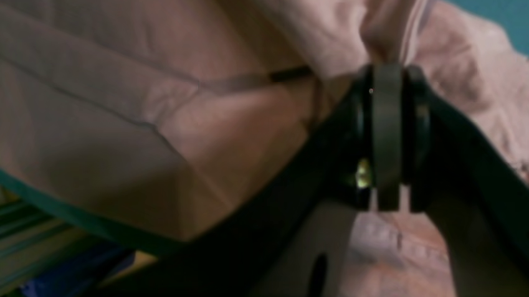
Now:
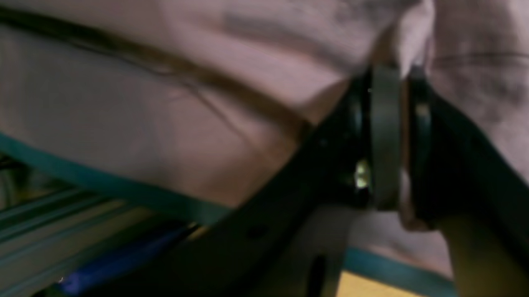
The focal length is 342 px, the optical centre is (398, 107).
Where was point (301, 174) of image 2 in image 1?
on the gripper
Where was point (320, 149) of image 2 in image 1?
on the gripper
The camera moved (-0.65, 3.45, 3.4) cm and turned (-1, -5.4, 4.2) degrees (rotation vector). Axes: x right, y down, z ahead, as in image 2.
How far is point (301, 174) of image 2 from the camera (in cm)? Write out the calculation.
In image 1: it moves with the camera, so can't triangulate
Depth by eye ≈ 7.3 cm
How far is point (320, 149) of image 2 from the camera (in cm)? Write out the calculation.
In image 1: it moves with the camera, so can't triangulate
Depth by eye ≈ 8.1 cm
